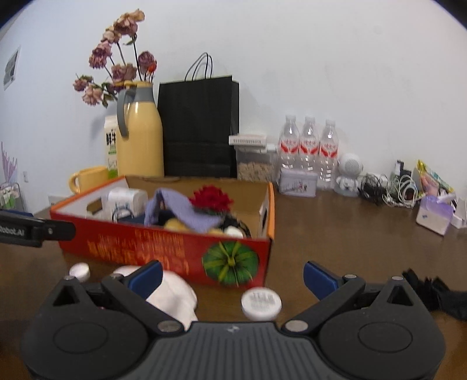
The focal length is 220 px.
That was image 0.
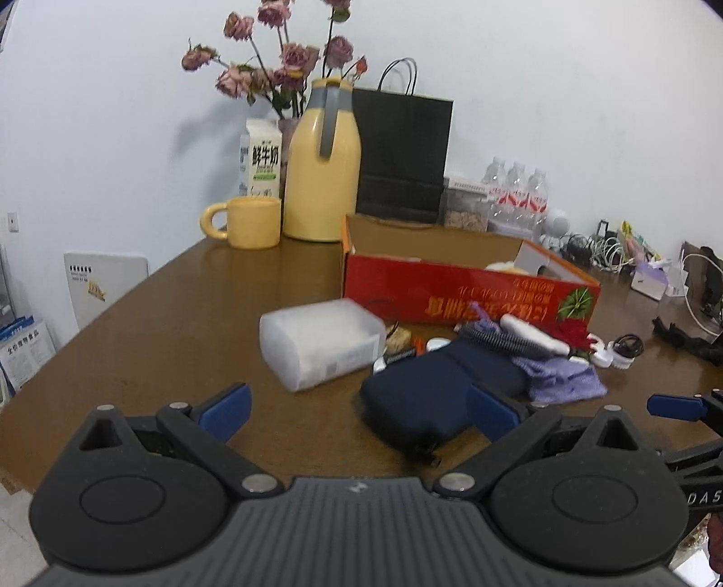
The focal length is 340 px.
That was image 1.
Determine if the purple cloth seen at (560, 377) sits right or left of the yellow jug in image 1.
right
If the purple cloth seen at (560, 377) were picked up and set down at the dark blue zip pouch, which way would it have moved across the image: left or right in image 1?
left
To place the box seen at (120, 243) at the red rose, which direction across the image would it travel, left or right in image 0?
right
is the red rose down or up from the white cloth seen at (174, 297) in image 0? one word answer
up
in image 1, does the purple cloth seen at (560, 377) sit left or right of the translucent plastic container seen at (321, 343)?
right
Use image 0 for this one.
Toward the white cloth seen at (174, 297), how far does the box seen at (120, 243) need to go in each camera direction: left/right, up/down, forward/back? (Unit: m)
right: 0.075 metres; down: 0.047 metres; back: 0.033 metres
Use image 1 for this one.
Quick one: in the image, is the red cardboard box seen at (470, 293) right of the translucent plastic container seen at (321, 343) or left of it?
right
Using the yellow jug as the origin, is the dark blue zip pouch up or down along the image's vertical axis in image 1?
down
